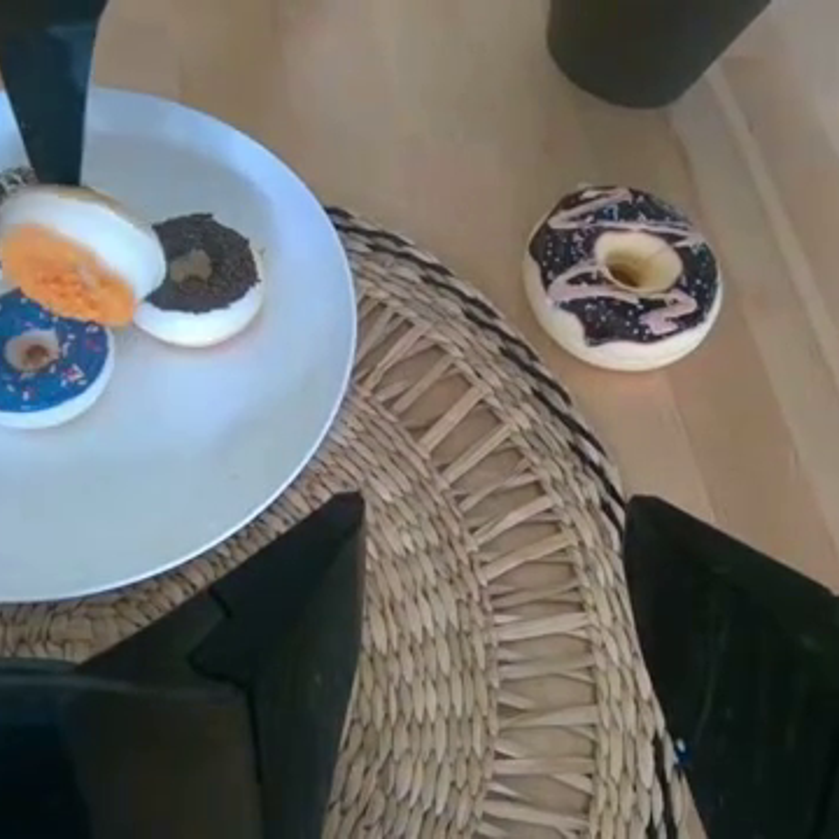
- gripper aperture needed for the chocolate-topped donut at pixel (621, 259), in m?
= 0.078
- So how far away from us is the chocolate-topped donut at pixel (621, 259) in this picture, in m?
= 0.309
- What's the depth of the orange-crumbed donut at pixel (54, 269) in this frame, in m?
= 0.215
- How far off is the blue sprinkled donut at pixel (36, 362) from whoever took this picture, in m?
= 0.244
